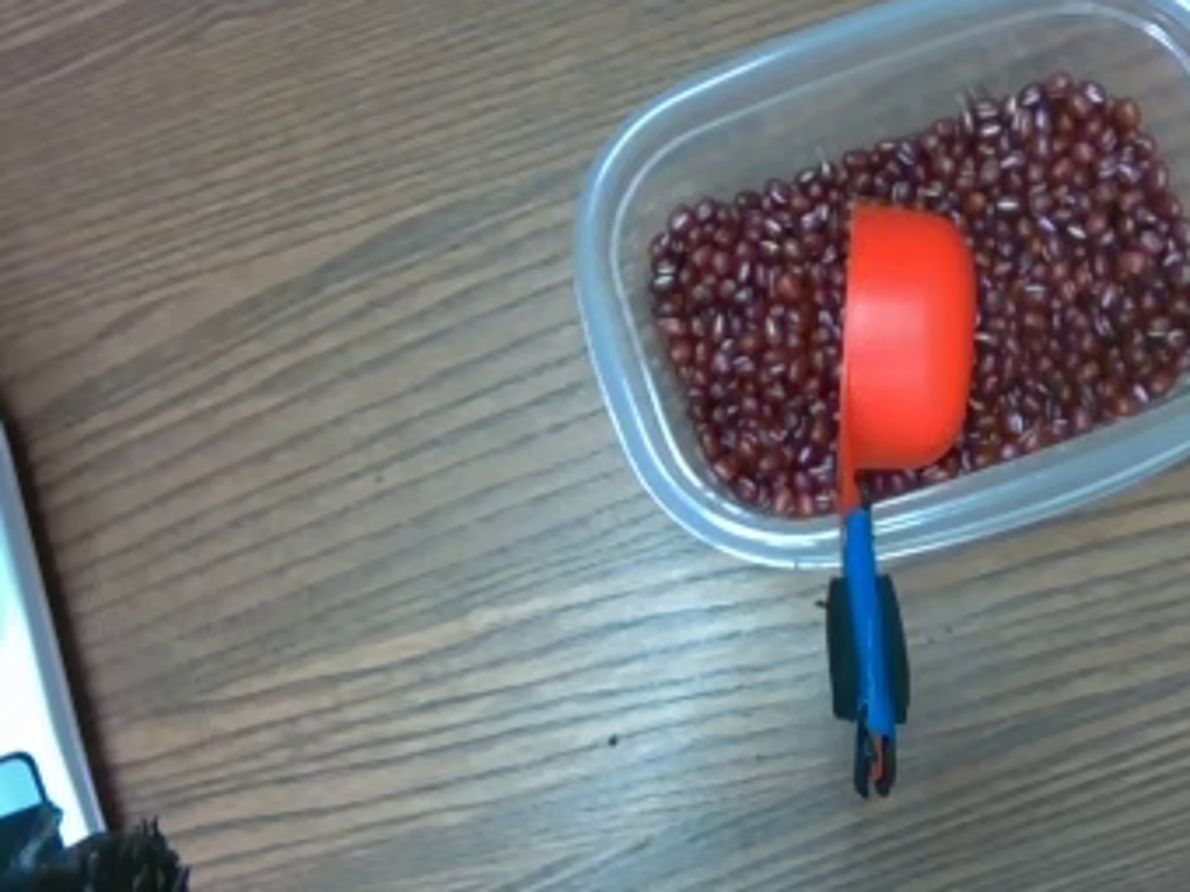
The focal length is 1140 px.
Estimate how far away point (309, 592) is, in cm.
32.7
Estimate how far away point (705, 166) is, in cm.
27.9
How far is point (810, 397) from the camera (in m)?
0.29
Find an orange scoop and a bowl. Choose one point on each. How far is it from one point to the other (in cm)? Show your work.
Orange scoop: at (908, 306), depth ≈ 25.0 cm
Bowl: at (845, 85), depth ≈ 27.1 cm
Offset in the image plane ≈ 5.7 cm
Depth offset = 27.1 - 25.0 = 2.1 cm
Distance = √(offset in the image plane² + depth offset²) = √(5.7² + 2.1²) = 6.1 cm
